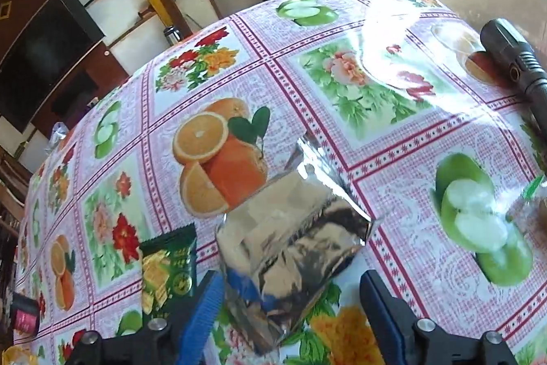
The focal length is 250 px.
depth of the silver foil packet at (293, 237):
4.6 inches
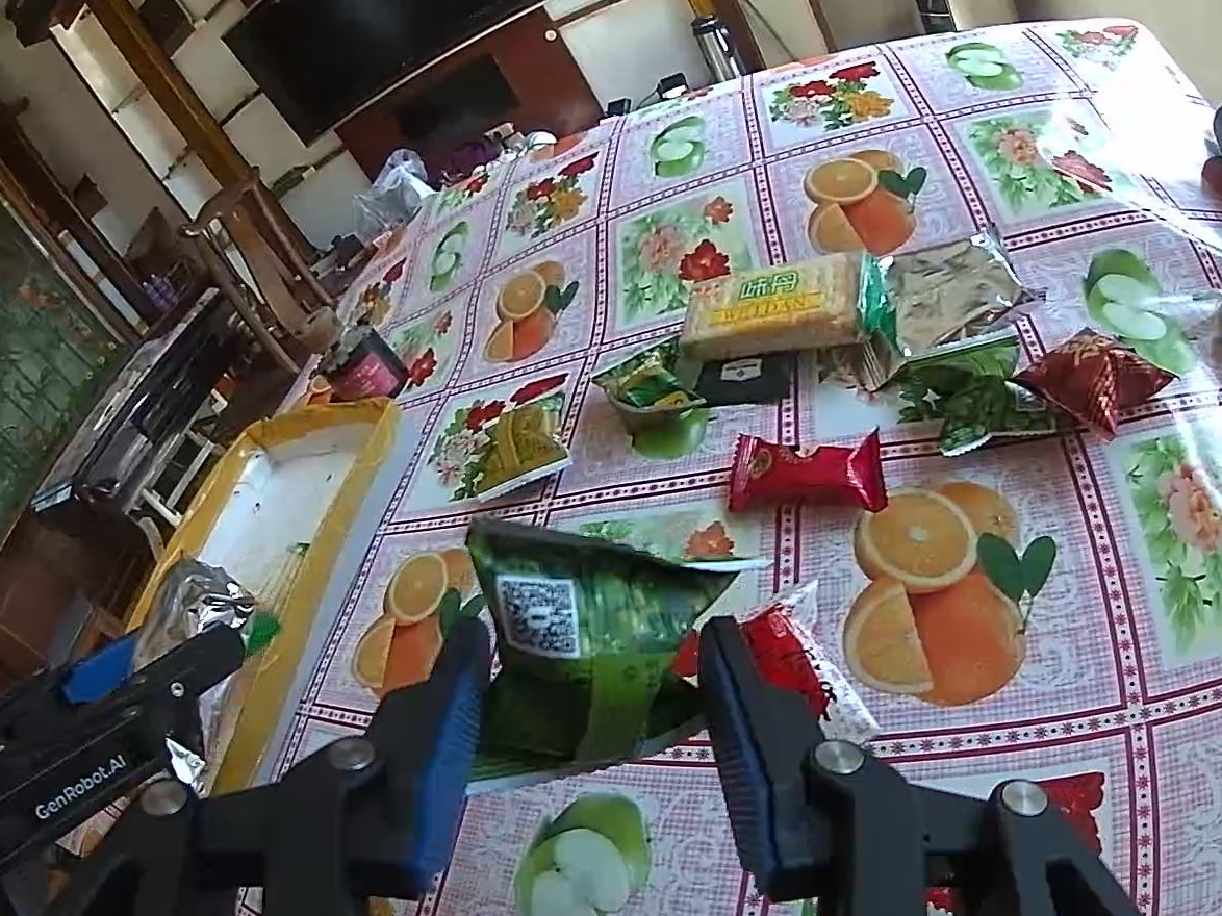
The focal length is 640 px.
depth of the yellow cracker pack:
11.2 inches
